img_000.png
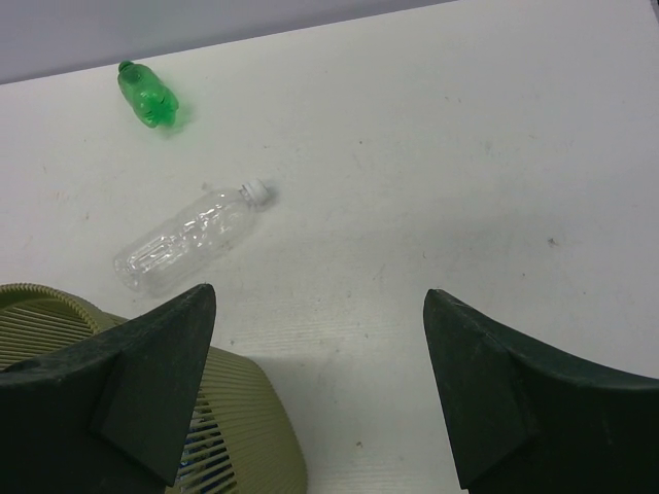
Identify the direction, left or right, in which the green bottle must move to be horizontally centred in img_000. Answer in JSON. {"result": "right"}
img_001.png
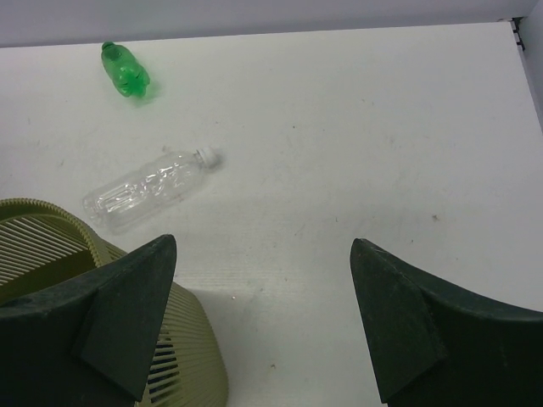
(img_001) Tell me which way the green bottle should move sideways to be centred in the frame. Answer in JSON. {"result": "right"}
